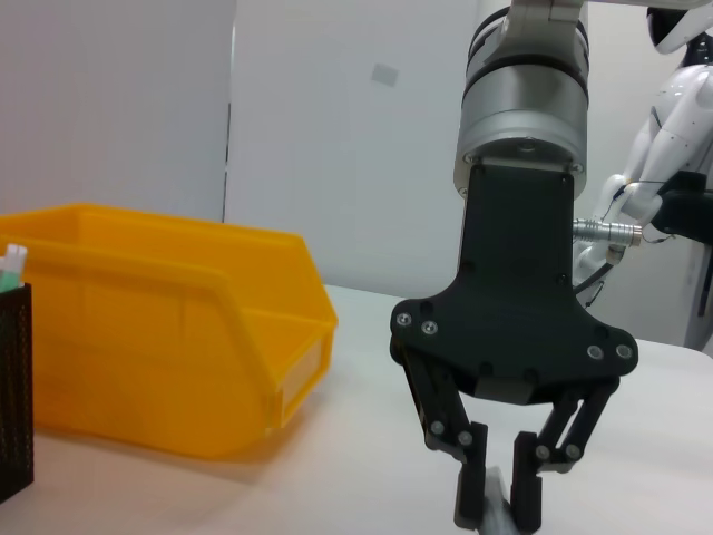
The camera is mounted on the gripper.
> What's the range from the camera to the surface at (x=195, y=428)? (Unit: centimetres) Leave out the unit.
39.9
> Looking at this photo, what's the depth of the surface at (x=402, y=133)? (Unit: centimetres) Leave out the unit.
83.4
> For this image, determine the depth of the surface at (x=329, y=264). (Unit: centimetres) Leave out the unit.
89.0
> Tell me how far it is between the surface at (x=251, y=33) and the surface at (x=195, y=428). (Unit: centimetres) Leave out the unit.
59.6
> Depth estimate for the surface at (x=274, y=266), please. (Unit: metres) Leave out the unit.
0.498
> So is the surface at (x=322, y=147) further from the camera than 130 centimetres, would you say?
No.
